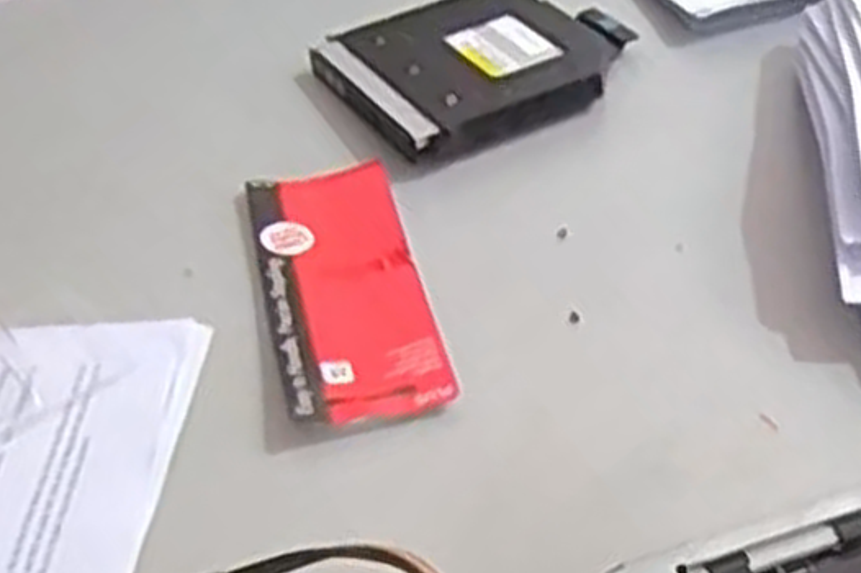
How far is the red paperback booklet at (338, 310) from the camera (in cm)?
57.7
